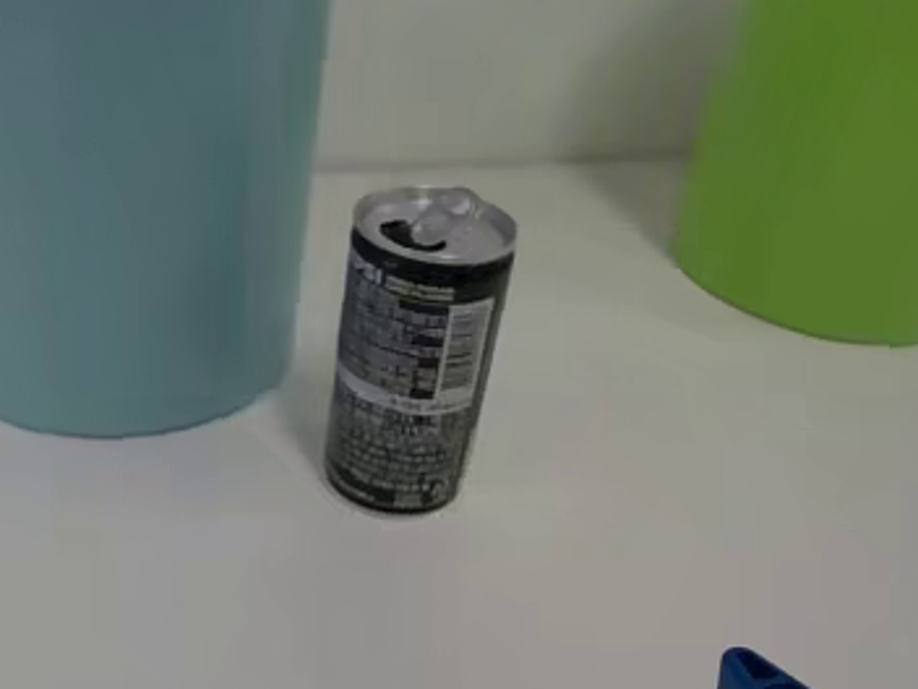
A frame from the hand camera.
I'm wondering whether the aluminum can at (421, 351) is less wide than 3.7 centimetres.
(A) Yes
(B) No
B
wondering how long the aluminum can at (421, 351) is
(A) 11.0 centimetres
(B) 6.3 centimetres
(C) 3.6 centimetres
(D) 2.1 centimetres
A
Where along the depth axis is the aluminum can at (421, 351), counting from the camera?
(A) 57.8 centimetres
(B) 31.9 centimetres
B
